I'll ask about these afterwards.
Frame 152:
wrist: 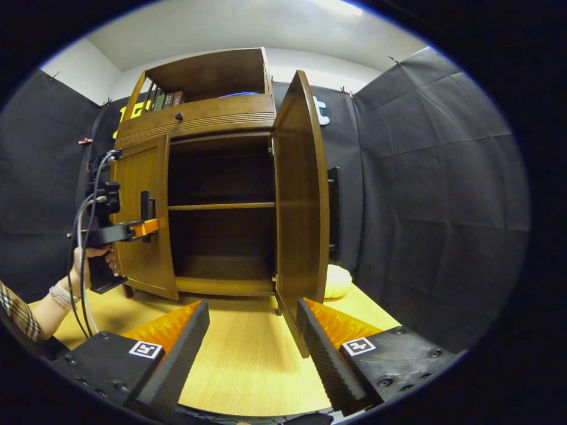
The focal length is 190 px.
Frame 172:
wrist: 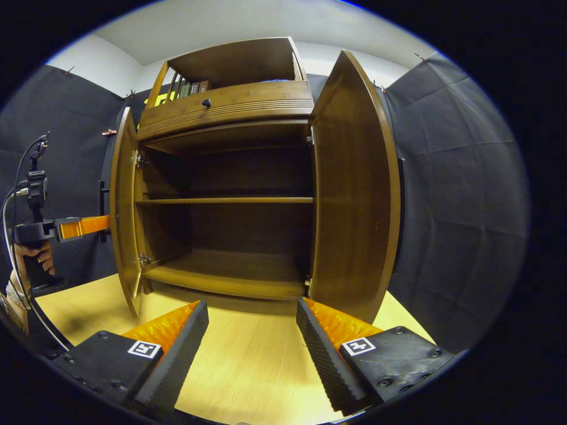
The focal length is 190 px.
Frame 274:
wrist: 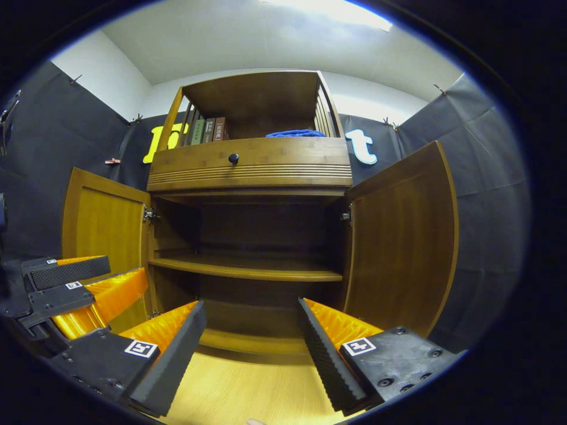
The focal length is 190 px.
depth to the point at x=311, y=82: 23 inches
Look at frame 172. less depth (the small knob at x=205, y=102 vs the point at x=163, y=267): The small knob at x=205, y=102
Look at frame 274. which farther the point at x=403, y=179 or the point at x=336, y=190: The point at x=336, y=190
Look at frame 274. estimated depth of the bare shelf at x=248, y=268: 18 inches
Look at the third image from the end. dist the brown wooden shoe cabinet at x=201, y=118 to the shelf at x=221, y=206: 12 inches
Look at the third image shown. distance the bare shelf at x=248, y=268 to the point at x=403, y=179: 16 inches
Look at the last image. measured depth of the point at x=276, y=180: 16 inches
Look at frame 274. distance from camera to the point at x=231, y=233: 28 inches
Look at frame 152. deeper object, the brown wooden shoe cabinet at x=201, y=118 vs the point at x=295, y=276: The brown wooden shoe cabinet at x=201, y=118
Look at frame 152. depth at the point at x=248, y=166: 30 inches
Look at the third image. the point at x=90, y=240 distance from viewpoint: 8 inches
